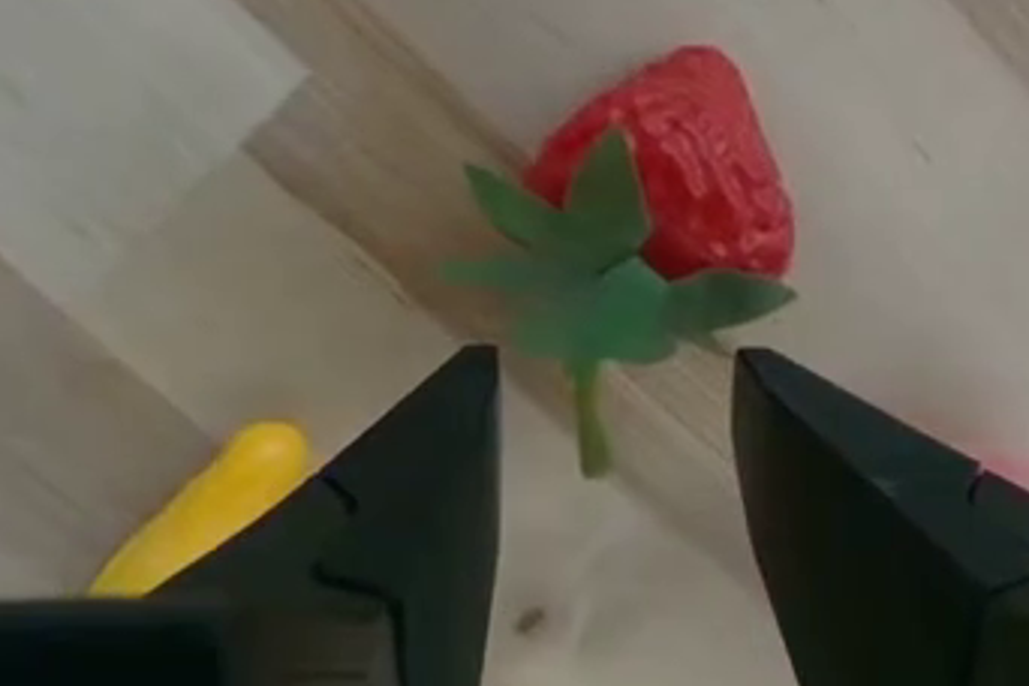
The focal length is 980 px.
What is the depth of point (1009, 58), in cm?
14.3
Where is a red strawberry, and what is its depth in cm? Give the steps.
Position in the image: (678, 103)
Edge pixels: (615, 84), (690, 271)
Size in the image = sqrt((690 - 615)^2 + (271 - 84)^2) = 201 px
Physical size ≈ 2.6 cm
Depth = focal length * physical size / size in the image = 980 * 2.6 / 201 = 12.7 cm
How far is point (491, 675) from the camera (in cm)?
14.3
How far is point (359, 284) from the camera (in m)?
0.13
